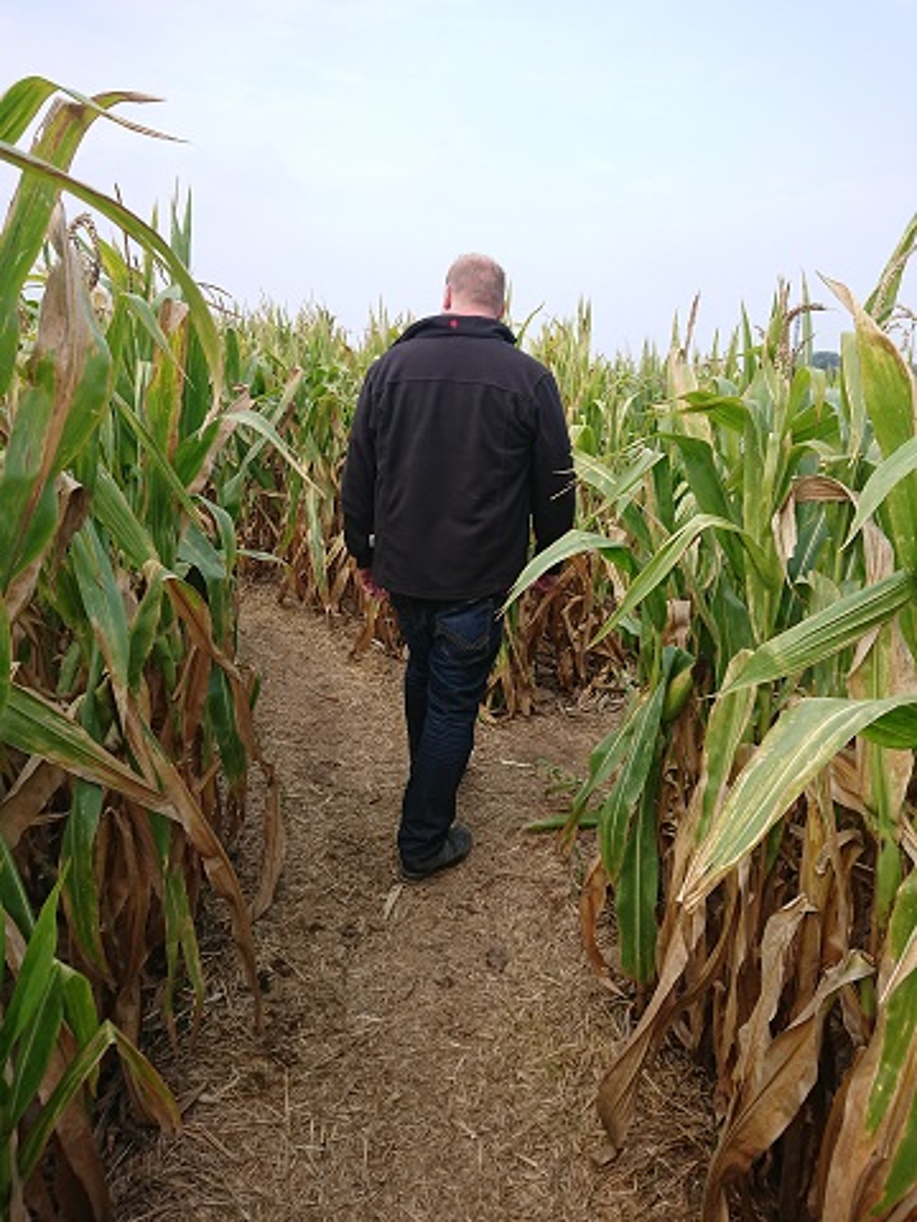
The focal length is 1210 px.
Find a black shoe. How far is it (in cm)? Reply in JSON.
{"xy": [441, 856], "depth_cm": 344.3}
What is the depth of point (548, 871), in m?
3.404
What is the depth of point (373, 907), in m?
3.298
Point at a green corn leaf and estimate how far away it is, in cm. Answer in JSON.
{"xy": [640, 884], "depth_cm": 261.5}
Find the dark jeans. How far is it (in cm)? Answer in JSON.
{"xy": [441, 709], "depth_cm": 342.5}
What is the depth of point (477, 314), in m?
3.396
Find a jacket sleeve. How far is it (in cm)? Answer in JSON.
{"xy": [360, 482], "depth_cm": 356.6}
